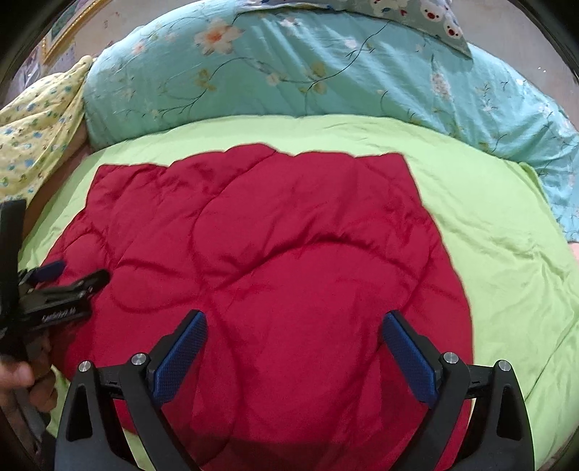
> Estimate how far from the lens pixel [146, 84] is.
15 inches
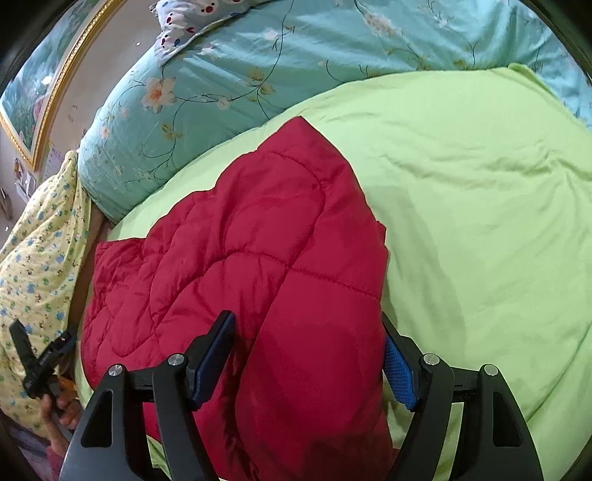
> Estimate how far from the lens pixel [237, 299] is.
5 inches
